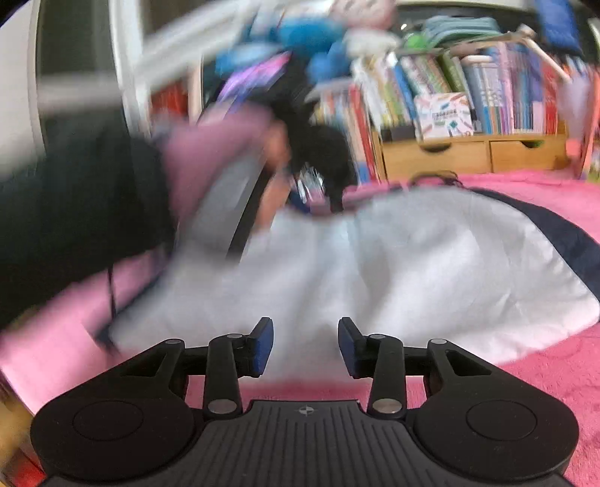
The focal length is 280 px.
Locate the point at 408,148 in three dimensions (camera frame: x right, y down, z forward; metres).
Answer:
(0.203, -0.222, 0.503)

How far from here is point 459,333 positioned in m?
0.14

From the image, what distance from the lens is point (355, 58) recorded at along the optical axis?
0.50 m

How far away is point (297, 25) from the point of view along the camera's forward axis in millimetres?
448

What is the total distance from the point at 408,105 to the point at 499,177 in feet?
0.81

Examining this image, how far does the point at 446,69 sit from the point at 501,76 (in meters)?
0.13

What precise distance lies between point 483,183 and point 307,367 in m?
0.49

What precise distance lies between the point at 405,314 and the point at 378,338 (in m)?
0.08

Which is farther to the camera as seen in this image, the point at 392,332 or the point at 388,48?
the point at 388,48

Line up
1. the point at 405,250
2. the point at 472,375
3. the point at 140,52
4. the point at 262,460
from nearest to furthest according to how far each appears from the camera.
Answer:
the point at 262,460 → the point at 472,375 → the point at 405,250 → the point at 140,52

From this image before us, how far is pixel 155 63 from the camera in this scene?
653 mm

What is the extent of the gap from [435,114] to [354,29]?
28.1 centimetres

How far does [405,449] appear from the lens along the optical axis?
0.04 metres

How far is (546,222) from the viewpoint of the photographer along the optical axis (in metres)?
0.18

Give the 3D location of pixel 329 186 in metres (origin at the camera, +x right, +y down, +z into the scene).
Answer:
(0.023, -0.074, 0.277)

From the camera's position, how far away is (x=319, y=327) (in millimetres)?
163

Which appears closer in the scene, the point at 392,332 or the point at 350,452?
the point at 350,452

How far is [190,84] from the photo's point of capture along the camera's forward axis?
49.9cm

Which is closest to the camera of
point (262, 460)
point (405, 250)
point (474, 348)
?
point (262, 460)

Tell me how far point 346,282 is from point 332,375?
0.259 ft

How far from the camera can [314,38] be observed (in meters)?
0.47

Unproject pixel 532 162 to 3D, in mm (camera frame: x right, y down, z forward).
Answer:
(490, -212, 436)

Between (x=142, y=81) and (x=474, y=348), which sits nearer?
(x=474, y=348)
